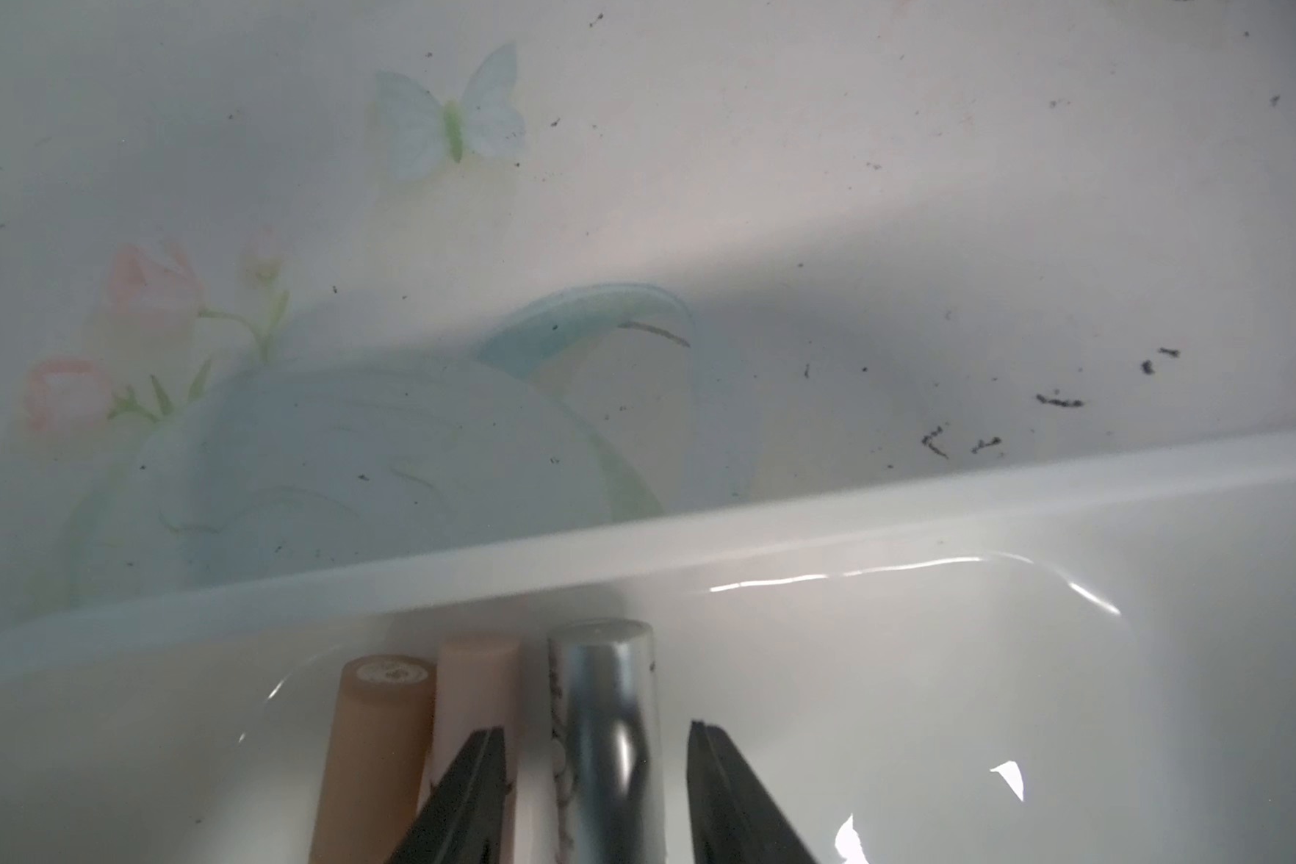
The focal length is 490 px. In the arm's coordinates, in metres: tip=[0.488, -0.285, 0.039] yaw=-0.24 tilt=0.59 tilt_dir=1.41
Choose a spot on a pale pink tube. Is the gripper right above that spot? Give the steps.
Pale pink tube: at (473, 688)
Spot straight below the gripper: (595, 735)
Offset right in the picture ≈ -0.027 m
Offset up in the picture ≈ 0.005 m
Picture right, in the arm's axes = (cos(yaw), sin(yaw)) = (cos(-0.24), sin(-0.24)) = (0.971, -0.238)
Picture up, in the arm's axes = (-sin(yaw), cos(yaw)) = (0.238, 0.971)
Move = offset right * picture right + offset up * picture up = -0.027 * (0.971, -0.238) + 0.005 * (0.238, 0.971) = (-0.025, 0.011) m
Goal = tip + move = (0.488, -0.285) + (-0.025, 0.011) = (0.463, -0.274) m
Distance to move = sqrt((-0.025)^2 + 0.011^2) = 0.027 m
Lined up (within 0.02 m)? 0.027 >= 0.02, so no
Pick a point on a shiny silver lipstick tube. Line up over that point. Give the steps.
Shiny silver lipstick tube: at (602, 718)
Spot straight below the gripper: (595, 735)
Offset right in the picture ≈ 0.001 m
Offset up in the picture ≈ 0.004 m
Picture right, in the arm's axes = (cos(yaw), sin(yaw)) = (cos(-0.24), sin(-0.24)) = (0.971, -0.238)
Picture up, in the arm's axes = (-sin(yaw), cos(yaw)) = (0.238, 0.971)
Move = offset right * picture right + offset up * picture up = 0.001 * (0.971, -0.238) + 0.004 * (0.238, 0.971) = (0.002, 0.004) m
Goal = tip + move = (0.488, -0.285) + (0.002, 0.004) = (0.490, -0.281) m
Distance to move = sqrt(0.002^2 + 0.004^2) = 0.004 m
Already lined up (within 0.02 m)? 0.004 < 0.02, so yes
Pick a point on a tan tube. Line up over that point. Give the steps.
Tan tube: at (369, 749)
Spot straight below the gripper: (595, 735)
Offset right in the picture ≈ -0.049 m
Offset up in the picture ≈ -0.007 m
Picture right, in the arm's axes = (cos(yaw), sin(yaw)) = (cos(-0.24), sin(-0.24)) = (0.971, -0.238)
Picture up, in the arm's axes = (-sin(yaw), cos(yaw)) = (0.238, 0.971)
Move = offset right * picture right + offset up * picture up = -0.049 * (0.971, -0.238) + (-0.007) * (0.238, 0.971) = (-0.049, 0.005) m
Goal = tip + move = (0.488, -0.285) + (-0.049, 0.005) = (0.439, -0.280) m
Distance to move = sqrt((-0.049)^2 + 0.005^2) = 0.049 m
Already lined up (within 0.02 m)? 0.049 >= 0.02, so no
